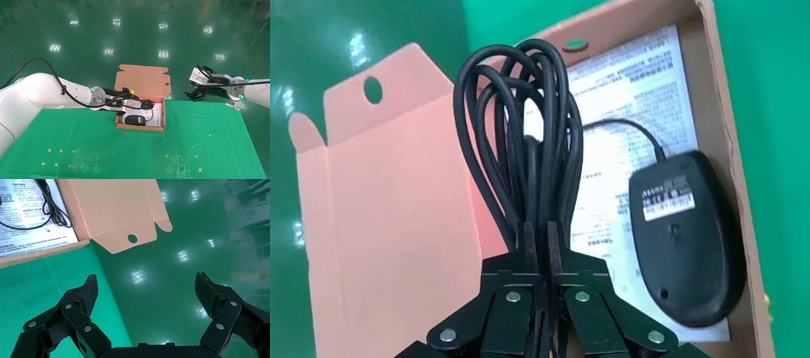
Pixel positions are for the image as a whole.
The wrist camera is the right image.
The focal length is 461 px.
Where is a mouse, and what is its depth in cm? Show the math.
Pixel: (685, 238)
Edges: (669, 156), (707, 327)
Span in the image = √((707 - 669)² + (327 - 156)²) = 175 px
Actual span ≈ 10.1 cm
Depth = focal length × actual span / span in the image = 461 × 10.1 / 175 = 26.6 cm
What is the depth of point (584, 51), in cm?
31.7
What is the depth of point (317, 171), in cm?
45.4
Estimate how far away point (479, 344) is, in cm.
11.0
